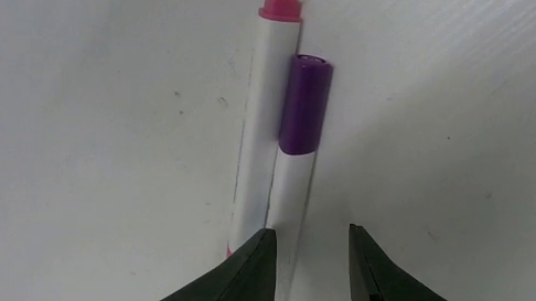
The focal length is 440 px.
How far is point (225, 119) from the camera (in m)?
0.158
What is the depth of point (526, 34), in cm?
12.0
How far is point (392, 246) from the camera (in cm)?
15.8
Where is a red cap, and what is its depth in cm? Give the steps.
Pixel: (282, 8)
Endpoints: (263, 6), (300, 6)
Apparent span = 300 - 263 = 37 px
Real span ≈ 1.2 cm
Distance = focal length * real span / apparent span = 440 * 1.2 / 37 = 14.3 cm
